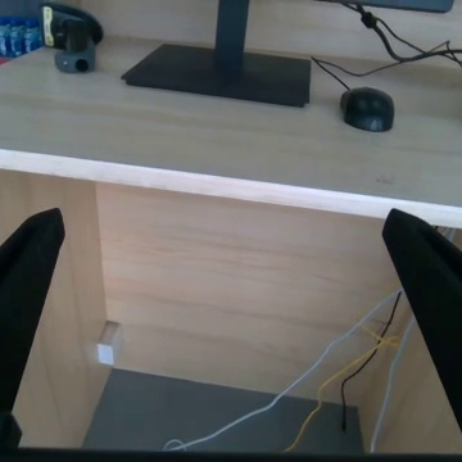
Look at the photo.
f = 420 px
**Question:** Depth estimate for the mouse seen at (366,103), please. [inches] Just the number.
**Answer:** 16.9

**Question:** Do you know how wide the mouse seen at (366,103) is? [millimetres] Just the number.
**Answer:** 50

